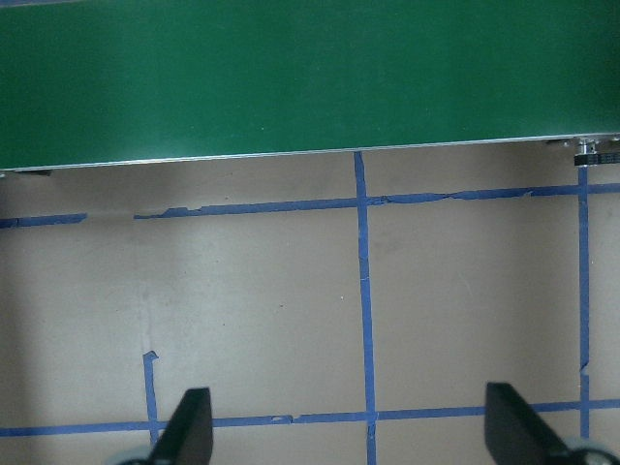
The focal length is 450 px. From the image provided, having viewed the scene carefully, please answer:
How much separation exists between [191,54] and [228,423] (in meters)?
0.395

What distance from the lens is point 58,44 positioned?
1.315 feet

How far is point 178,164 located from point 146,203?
5.7 centimetres

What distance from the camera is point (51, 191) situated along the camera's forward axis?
1.625 feet

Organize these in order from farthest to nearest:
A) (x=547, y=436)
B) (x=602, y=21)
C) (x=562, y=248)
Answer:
(x=562, y=248) → (x=602, y=21) → (x=547, y=436)

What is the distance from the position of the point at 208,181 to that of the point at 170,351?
0.197 metres

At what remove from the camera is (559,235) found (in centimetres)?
49.1

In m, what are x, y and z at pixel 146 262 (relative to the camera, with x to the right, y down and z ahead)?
(-0.186, 0.034, 0.500)

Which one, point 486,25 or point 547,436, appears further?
point 486,25

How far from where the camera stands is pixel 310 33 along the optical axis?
1.319ft

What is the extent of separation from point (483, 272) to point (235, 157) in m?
0.295

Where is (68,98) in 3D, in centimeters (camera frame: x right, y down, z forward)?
(-22.2, -12.1, 40.4)

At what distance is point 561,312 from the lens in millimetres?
497

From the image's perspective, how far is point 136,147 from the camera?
408 millimetres

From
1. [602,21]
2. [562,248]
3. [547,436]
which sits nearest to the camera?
[547,436]

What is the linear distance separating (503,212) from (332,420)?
30.1 centimetres

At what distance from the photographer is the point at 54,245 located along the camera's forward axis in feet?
1.640

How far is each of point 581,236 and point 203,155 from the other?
1.343 feet

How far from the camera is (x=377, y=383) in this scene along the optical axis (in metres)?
0.506

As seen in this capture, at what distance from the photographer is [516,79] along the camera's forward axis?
40.5 cm

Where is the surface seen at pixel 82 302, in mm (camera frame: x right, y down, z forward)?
(-261, 80, 504)

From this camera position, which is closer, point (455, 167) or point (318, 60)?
point (318, 60)

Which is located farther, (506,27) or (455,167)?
(455,167)
